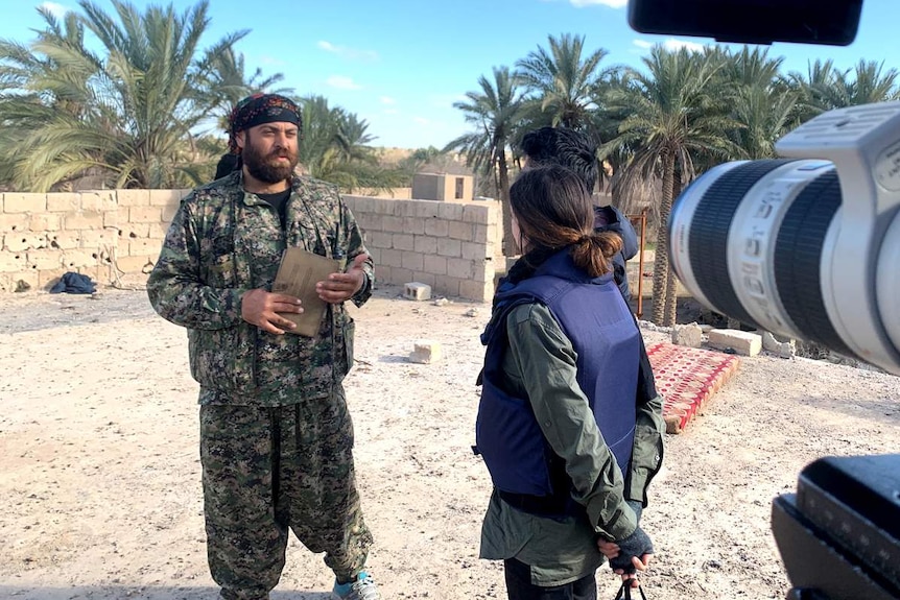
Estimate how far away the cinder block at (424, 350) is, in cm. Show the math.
Edges: (409, 354), (440, 354)
Physical span ≈ 25.4 cm
Span in pixels = 440 - 409 = 31 px
Focal length ≈ 760 px
Depth = focal length × physical span / span in pixels = 760 × 25.4 / 31 = 622.7 cm
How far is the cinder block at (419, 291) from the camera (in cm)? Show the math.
Edges: (403, 290), (431, 292)
Physical span ≈ 36.5 cm
Span in pixels = √((431 - 403)² + (292 - 290)²) = 28 px
Depth = focal length × physical span / span in pixels = 760 × 36.5 / 28 = 990.7 cm
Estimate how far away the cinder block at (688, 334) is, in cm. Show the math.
Edges: (671, 335), (702, 335)
Physical span ≈ 28.3 cm
Span in pixels = 702 - 671 = 31 px
Depth = focal length × physical span / span in pixels = 760 × 28.3 / 31 = 693.8 cm
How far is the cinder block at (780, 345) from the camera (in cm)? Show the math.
Edges: (761, 340), (796, 351)
Physical span ≈ 32.3 cm
Span in pixels = √((796 - 761)² + (351 - 340)²) = 37 px
Depth = focal length × physical span / span in pixels = 760 × 32.3 / 37 = 663.5 cm
